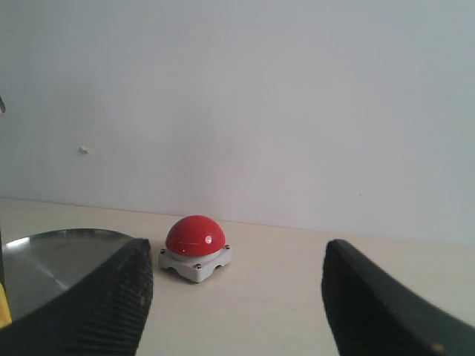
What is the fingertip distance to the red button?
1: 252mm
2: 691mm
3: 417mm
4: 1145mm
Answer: 3: 417mm
